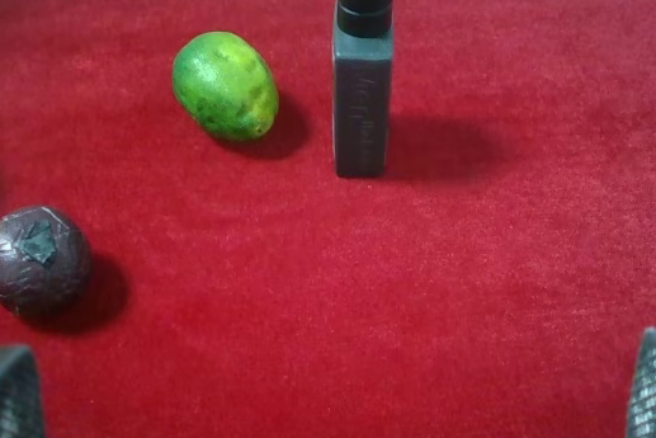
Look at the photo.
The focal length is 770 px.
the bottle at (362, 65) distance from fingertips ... 33.8 cm
